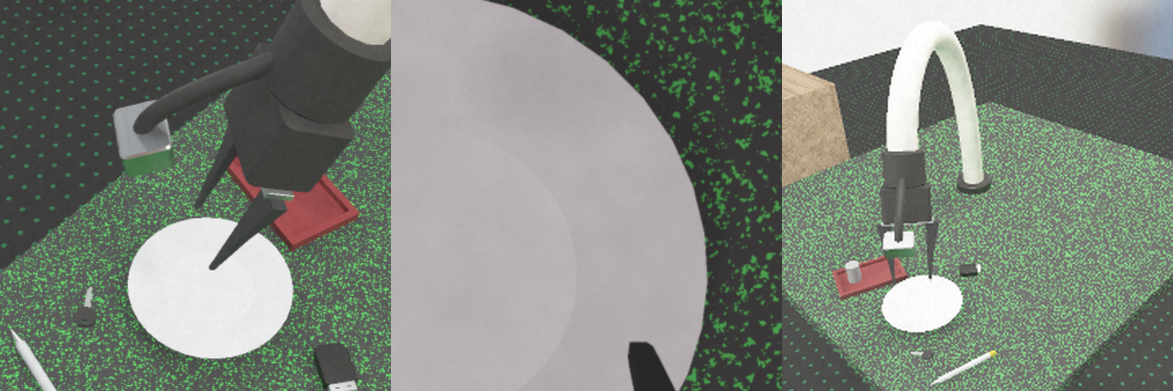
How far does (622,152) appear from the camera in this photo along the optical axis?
6.66 inches

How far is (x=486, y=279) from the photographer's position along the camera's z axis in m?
0.179

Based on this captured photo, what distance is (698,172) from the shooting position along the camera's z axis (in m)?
0.187

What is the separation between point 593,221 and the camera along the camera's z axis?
0.579 ft

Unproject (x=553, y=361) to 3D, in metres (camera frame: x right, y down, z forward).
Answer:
(-0.010, 0.047, 0.185)

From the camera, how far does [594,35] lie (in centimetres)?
17.6

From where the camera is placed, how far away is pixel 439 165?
0.172 m

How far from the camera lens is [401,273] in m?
0.175

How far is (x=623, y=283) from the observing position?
0.178 metres

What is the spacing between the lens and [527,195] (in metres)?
0.176

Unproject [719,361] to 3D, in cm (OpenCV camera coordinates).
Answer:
(3.9, 4.9, 19.7)
